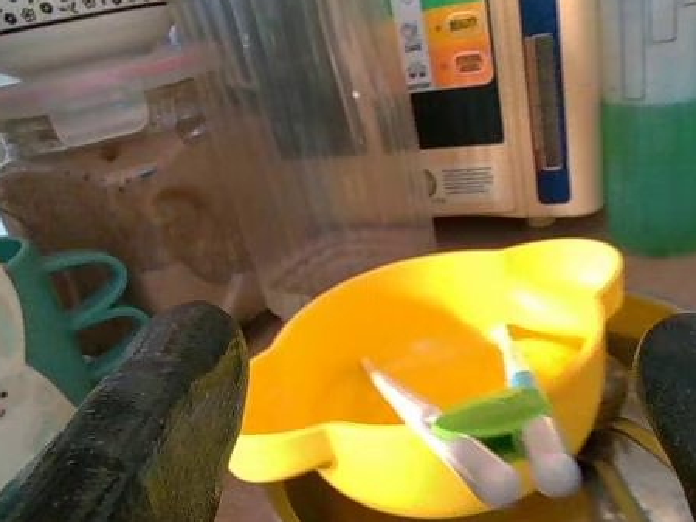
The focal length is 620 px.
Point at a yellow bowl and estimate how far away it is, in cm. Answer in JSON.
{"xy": [416, 316], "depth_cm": 24.1}
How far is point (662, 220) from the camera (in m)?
0.315
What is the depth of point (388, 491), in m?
0.167
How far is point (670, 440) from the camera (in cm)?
9.1
